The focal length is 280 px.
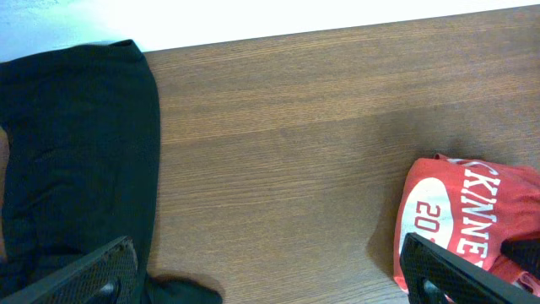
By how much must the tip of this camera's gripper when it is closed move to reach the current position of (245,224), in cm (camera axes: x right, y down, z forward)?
(-3.4, 6.8, 29.4)

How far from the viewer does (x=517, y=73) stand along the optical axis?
438 millimetres

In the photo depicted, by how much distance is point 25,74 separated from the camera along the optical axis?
394 millimetres

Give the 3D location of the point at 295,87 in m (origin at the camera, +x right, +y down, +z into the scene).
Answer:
(0.038, -0.100, 0.423)

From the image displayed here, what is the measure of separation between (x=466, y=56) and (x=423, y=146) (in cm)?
17.2

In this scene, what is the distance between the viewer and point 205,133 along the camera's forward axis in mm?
408

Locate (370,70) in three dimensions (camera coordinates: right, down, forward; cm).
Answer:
(15.8, -12.9, 43.1)

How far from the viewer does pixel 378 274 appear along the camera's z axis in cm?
38.3

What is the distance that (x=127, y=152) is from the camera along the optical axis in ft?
1.278

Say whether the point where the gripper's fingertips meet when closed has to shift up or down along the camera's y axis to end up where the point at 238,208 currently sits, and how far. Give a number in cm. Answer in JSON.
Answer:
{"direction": "down", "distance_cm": 4.6}

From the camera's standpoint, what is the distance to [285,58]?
0.430m

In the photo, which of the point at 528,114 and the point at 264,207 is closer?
the point at 264,207

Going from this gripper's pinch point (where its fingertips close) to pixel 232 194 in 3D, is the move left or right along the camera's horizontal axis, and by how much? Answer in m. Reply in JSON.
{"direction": "left", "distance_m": 0.054}

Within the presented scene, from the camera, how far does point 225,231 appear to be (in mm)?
386

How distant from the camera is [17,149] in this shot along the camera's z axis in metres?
0.383

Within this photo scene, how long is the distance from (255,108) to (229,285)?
25.4 cm

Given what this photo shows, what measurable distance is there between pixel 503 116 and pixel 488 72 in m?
0.076

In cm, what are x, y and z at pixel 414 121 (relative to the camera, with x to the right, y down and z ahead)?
(22.2, -4.8, 42.1)

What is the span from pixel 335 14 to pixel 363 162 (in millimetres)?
224

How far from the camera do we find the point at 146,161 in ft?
1.280

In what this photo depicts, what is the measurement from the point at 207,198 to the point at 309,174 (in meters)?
0.152

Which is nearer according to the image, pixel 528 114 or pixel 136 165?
pixel 136 165

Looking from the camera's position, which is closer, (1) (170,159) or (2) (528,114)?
(1) (170,159)

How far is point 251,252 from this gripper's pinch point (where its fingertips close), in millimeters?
307

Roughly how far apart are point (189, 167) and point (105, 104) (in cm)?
15.3
